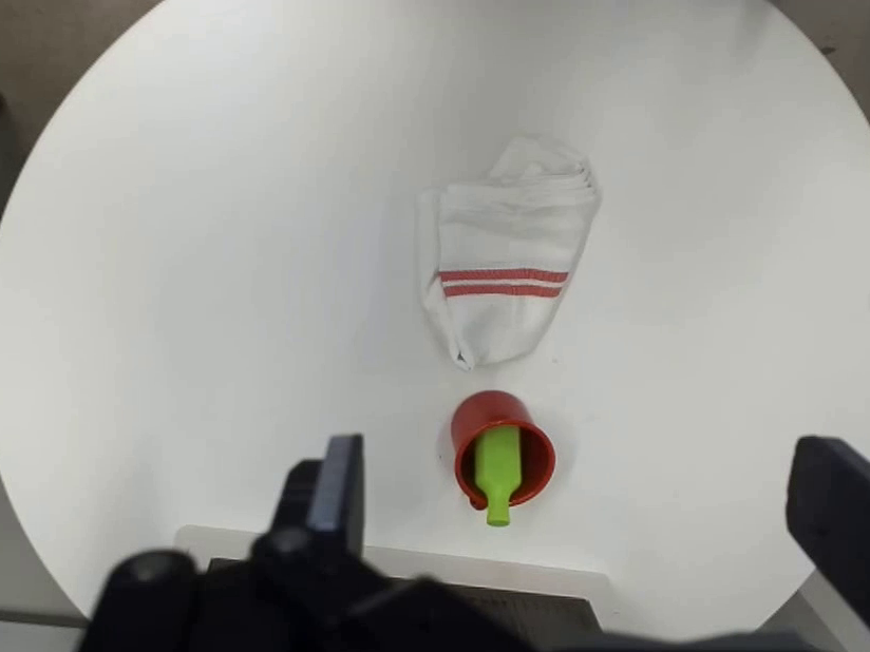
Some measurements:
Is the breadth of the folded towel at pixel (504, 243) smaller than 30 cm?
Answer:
Yes.
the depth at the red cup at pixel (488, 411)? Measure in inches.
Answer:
28.4 in.
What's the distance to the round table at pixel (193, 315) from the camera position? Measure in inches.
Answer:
28.3 in.
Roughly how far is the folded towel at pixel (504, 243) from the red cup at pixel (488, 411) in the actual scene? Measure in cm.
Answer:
15.6 cm.
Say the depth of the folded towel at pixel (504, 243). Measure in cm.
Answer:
68.1 cm.
